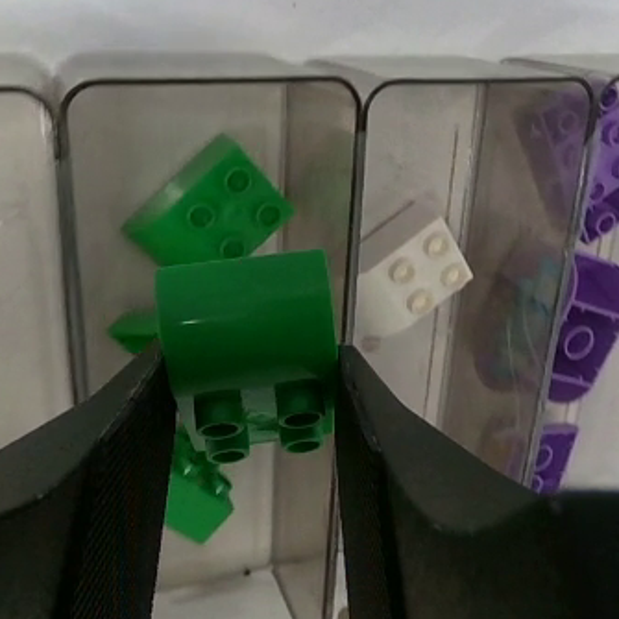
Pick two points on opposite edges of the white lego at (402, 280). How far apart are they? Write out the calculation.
Actual size ≈ 3.7 cm
Endpoints: (369, 234), (425, 313)
Size in pixels = √((425 - 369)² + (313 - 234)²) = 97 px
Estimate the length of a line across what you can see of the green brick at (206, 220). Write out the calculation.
Actual size ≈ 4.3 cm
Endpoints: (161, 264), (259, 171)
Size in pixels = √((259 - 161)² + (264 - 171)²) = 135 px
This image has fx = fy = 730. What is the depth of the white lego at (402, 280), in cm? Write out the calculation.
Distance = focal length · actual size / size in pixels = 730 · 3.7 / 97 = 27.8 cm
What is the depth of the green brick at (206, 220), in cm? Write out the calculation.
Distance = focal length · actual size / size in pixels = 730 · 4.3 / 135 = 23.3 cm
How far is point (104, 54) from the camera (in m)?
0.225
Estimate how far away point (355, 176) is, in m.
0.202
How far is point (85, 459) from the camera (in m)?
0.085
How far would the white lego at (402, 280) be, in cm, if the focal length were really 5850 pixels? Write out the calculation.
Distance = focal length · actual size / size in pixels = 5850 · 3.7 / 97 = 223.1 cm
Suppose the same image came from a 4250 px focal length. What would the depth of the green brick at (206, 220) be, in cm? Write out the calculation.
Distance = focal length · actual size / size in pixels = 4250 · 4.3 / 135 = 135.4 cm
